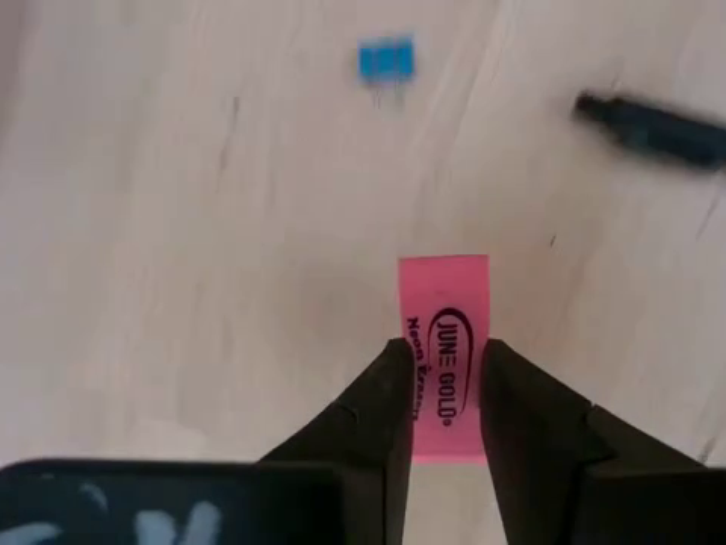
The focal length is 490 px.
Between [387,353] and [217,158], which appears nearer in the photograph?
[387,353]

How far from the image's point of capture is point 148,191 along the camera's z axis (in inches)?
6.16

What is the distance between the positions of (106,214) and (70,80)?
4.4 centimetres

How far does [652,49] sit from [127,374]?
7.27 inches

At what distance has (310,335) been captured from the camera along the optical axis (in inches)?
5.91

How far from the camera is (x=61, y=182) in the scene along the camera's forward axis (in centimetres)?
16.1

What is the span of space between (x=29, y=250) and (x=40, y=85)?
5.3 centimetres

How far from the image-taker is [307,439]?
0.06m

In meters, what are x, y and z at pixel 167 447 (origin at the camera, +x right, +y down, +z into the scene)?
(-0.063, 0.056, 0.160)

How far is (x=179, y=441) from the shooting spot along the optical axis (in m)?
0.16

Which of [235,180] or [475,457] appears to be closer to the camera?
[475,457]

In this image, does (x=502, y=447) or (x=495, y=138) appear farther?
(x=495, y=138)

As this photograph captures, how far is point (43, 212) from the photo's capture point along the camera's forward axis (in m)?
0.16

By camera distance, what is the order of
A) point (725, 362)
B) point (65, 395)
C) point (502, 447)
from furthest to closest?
point (65, 395) > point (725, 362) > point (502, 447)

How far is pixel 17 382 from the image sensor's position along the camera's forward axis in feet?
0.55

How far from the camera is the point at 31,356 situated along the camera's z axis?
166 millimetres

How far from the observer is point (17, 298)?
0.17 m

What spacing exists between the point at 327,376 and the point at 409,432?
0.07 m

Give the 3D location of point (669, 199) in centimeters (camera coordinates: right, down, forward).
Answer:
(8.5, -2.0, 13.2)

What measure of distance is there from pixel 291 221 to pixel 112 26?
8.3 centimetres

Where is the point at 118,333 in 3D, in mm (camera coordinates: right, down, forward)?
(-78, 20, 160)

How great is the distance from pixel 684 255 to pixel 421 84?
0.291ft

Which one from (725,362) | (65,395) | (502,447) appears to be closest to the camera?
(502,447)
